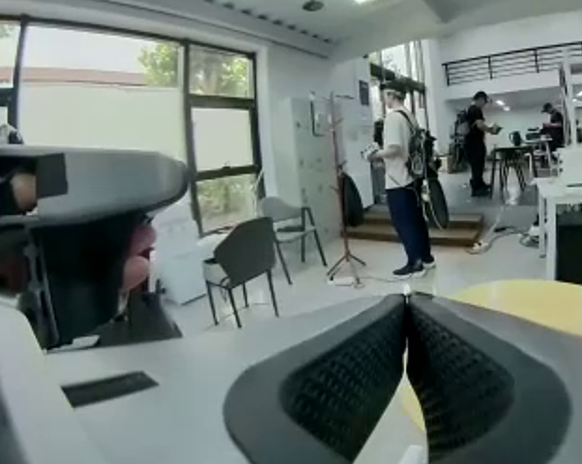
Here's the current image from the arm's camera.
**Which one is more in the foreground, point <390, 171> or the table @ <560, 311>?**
table @ <560, 311>

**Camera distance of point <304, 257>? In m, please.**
3.40

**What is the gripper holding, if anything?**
Nothing that can be seen

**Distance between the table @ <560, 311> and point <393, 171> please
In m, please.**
1.83

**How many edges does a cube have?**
12 edges

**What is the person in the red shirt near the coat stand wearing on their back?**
The person near the coat stand is wearing a white shirt, not a red one, and has a backpack on.

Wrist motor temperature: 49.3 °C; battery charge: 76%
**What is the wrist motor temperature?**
49.3 °C

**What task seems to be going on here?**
No clear manipulation task is visible, but people wearing backpacks seem to be working with handheld equipment in a large room.

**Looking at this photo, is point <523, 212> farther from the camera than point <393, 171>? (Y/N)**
Y

